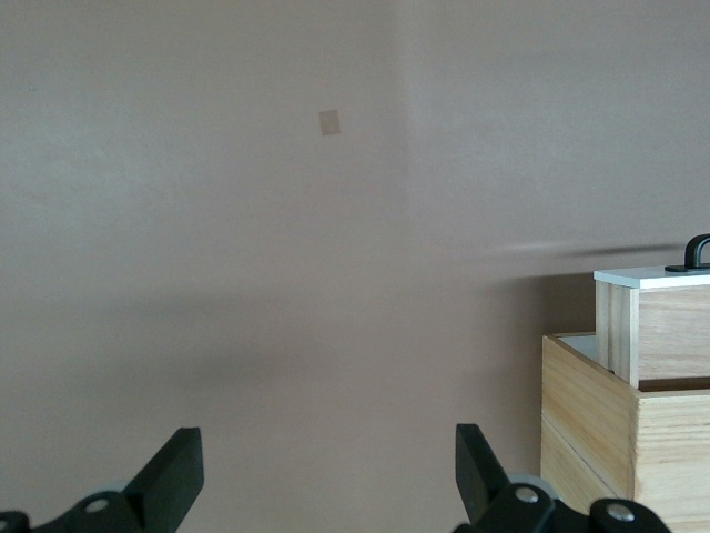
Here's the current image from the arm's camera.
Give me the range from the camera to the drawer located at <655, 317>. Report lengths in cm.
41.5 cm
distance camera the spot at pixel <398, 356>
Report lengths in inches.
22.8 in
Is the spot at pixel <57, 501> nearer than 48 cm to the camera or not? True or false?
false
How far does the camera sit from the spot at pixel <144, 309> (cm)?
56.7 cm
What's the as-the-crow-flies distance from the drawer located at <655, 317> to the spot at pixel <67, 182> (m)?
0.690 m
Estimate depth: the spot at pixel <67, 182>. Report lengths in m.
0.542 m
